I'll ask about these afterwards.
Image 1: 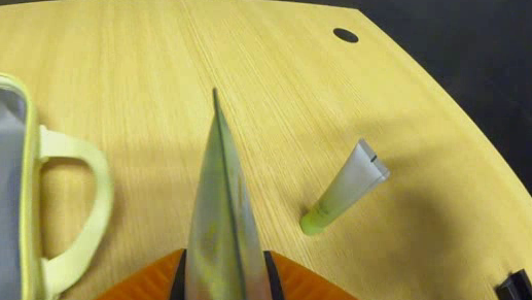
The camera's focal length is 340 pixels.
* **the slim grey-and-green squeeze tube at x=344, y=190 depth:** 10.0 in
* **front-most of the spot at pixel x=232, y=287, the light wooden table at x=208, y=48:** The spot at pixel x=232, y=287
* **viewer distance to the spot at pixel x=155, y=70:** 15.8 in
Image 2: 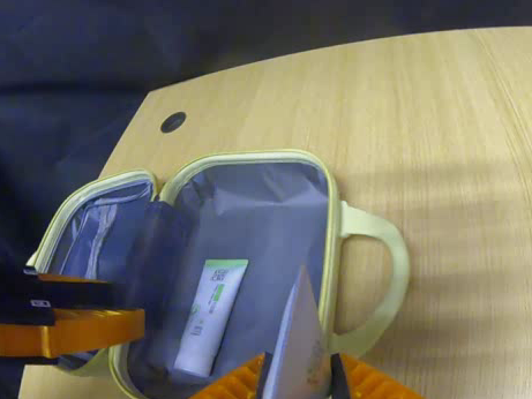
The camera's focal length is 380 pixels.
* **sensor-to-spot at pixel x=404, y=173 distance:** 16.3 in
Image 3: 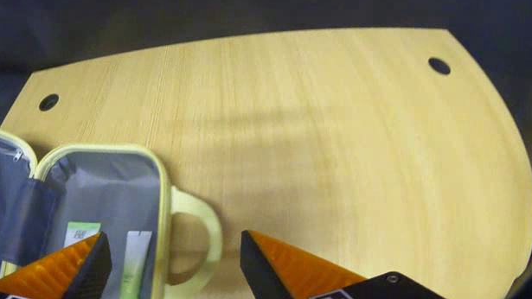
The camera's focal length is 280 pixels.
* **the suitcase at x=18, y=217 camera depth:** 10.4 in
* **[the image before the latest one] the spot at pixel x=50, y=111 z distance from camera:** 29.5 in
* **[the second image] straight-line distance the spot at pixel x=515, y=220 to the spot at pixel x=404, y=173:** 5.7 in
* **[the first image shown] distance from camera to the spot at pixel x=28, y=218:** 7.1 in
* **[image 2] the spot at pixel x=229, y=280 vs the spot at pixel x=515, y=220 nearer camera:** The spot at pixel x=515, y=220
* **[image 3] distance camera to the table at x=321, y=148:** 16.9 in
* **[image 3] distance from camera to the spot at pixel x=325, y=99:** 18.9 in
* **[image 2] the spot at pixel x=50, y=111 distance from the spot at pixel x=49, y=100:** 1.1 in
